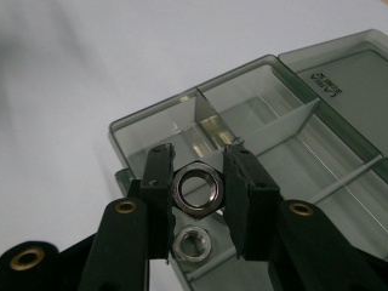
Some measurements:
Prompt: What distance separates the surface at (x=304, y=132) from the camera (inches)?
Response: 8.2

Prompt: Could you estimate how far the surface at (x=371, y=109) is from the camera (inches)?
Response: 8.6

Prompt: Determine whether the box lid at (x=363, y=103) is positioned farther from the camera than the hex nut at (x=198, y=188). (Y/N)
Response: Y

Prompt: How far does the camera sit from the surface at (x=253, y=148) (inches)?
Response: 7.1

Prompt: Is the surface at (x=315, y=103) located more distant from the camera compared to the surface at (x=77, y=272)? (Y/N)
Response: Y

